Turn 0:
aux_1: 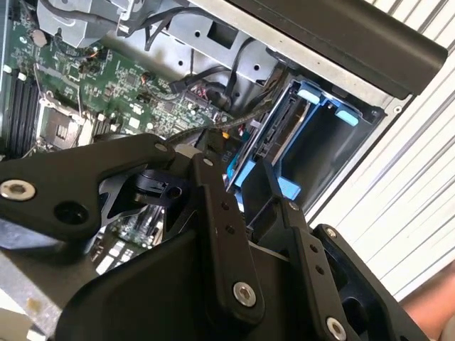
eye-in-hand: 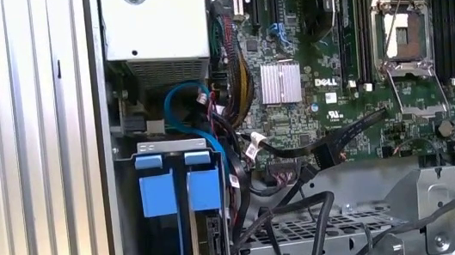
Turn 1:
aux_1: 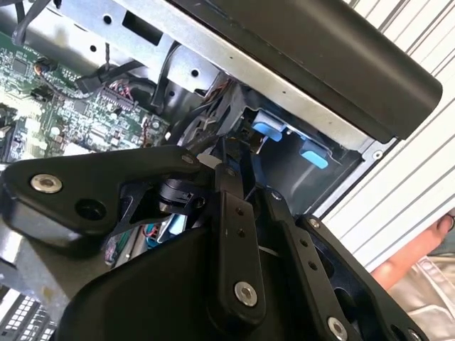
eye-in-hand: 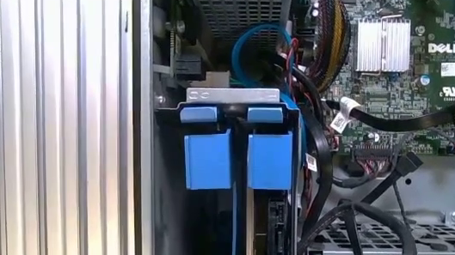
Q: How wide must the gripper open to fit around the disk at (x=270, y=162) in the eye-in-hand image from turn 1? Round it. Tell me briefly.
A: The disk at (x=270, y=162) in the eye-in-hand image from turn 1 measures 2 centimetres across.
